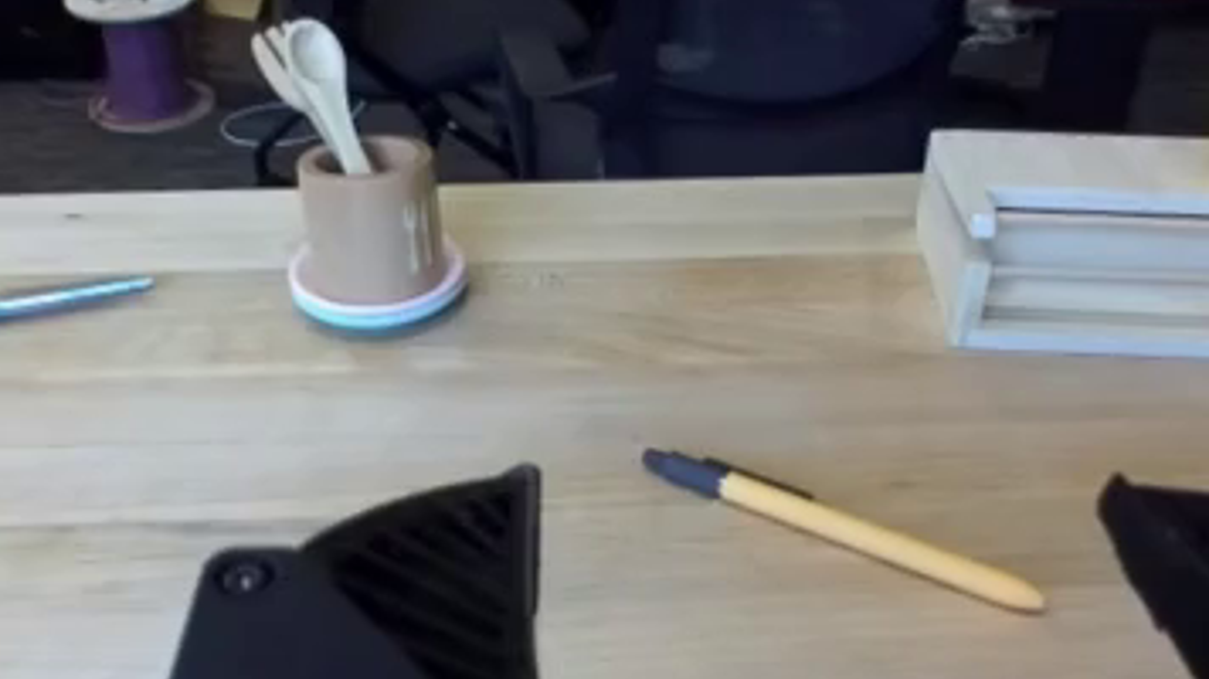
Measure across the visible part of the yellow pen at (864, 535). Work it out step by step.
Actual span: about 14.1 cm
Edge pixels: (643, 452), (1044, 603)
Span in pixels = sqrt((1044 - 643)^2 + (603 - 452)^2) = 428 px
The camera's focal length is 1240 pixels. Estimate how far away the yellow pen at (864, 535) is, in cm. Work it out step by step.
Distance = focal length * actual span / span in pixels = 1240 * 14.1 / 428 = 40.9 cm
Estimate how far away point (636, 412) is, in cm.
47.7
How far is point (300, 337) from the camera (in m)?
0.53
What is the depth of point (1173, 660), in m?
0.38
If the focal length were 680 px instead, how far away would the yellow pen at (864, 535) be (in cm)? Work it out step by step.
Distance = focal length * actual span / span in pixels = 680 * 14.1 / 428 = 22.4 cm
